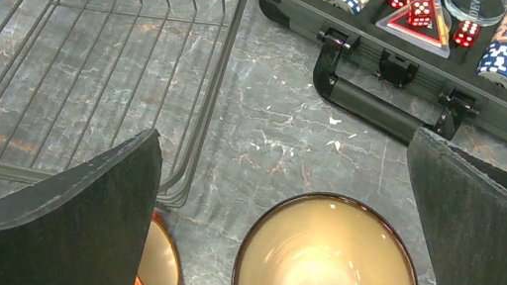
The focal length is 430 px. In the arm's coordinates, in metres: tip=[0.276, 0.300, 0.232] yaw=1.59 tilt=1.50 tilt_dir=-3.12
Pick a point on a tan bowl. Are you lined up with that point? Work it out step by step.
Tan bowl: at (324, 265)
Where the gripper would land if lowered vertically: (287, 260)
Offset right in the picture ≈ 0.026 m
Offset up in the picture ≈ 0.001 m
Picture right, in the arm's axes = (cos(yaw), sin(yaw)) = (cos(1.59), sin(1.59)) = (-0.019, 1.000)
Picture up, in the arm's axes = (-sin(yaw), cos(yaw)) = (-1.000, -0.019)
Move = offset right × picture right + offset up × picture up = 0.026 × (-0.019, 1.000) + 0.001 × (-1.000, -0.019) = (-0.001, 0.026) m
Goal = tip + move = (0.276, 0.300) + (-0.001, 0.026) = (0.275, 0.326) m
Length of the move = √((-0.001)² + 0.026²) = 0.026 m
Lined up (within 0.02 m)? 0.026 ≥ 0.02, so no
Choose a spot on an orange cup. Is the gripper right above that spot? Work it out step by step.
Orange cup: at (155, 282)
Where the gripper would land if lowered vertically: (287, 260)
Offset right in the picture ≈ -0.093 m
Offset up in the picture ≈ -0.010 m
Picture right, in the arm's axes = (cos(yaw), sin(yaw)) = (cos(1.59), sin(1.59)) = (-0.019, 1.000)
Picture up, in the arm's axes = (-sin(yaw), cos(yaw)) = (-1.000, -0.019)
Move = offset right × picture right + offset up × picture up = -0.093 × (-0.019, 1.000) + (-0.010) × (-1.000, -0.019) = (0.012, -0.093) m
Goal = tip + move = (0.276, 0.300) + (0.012, -0.093) = (0.288, 0.207) m
Length of the move = √(0.012² + (-0.093)²) = 0.094 m
Lined up (within 0.02 m)? 0.094 ≥ 0.02, so no
